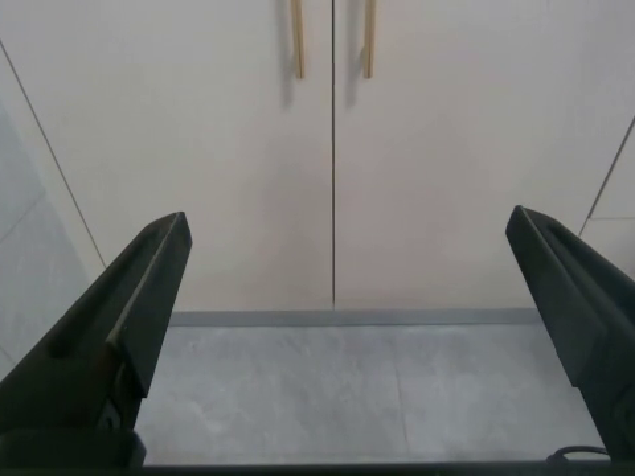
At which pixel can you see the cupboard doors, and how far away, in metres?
[427,158], 0.632 metres

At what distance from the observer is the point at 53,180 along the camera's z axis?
64.9 cm

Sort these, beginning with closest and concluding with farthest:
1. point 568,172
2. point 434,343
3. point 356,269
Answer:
point 568,172
point 356,269
point 434,343

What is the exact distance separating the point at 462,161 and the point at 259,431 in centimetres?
57.9

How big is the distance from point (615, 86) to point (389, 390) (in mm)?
619

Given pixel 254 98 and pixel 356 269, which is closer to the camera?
pixel 254 98

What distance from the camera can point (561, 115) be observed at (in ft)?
1.923

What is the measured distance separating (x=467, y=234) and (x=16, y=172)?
2.283 feet

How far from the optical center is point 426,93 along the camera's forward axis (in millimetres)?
571

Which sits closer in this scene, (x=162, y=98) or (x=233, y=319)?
(x=162, y=98)

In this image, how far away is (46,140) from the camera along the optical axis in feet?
2.005

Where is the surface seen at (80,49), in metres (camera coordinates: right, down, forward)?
(-0.297, -0.236, 0.534)

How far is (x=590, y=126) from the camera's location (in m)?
0.595

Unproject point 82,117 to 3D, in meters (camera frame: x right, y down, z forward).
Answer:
(-0.324, -0.167, 0.590)

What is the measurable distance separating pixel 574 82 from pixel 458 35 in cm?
17.5

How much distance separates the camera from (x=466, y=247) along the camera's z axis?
74.3cm

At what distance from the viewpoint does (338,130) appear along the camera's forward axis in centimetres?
60.6

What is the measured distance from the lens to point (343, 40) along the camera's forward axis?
1.743 ft
